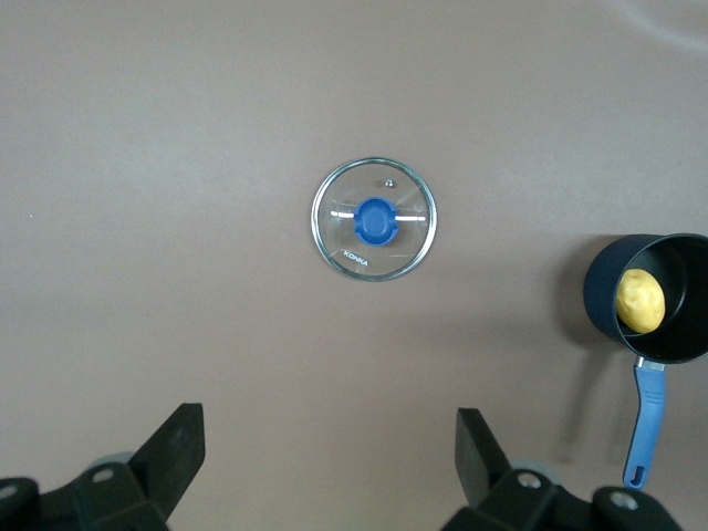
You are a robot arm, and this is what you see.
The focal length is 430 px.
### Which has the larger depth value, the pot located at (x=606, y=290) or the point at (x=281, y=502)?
The point at (x=281, y=502)

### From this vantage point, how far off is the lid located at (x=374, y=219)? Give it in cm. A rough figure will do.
Roughly 54 cm

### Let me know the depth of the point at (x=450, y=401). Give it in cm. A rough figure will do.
Roughly 64 cm

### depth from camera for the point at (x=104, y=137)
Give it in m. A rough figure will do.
Roughly 0.58 m

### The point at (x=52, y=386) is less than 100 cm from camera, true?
Yes

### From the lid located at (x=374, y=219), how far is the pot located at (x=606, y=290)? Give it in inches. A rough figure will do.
Roughly 12 in

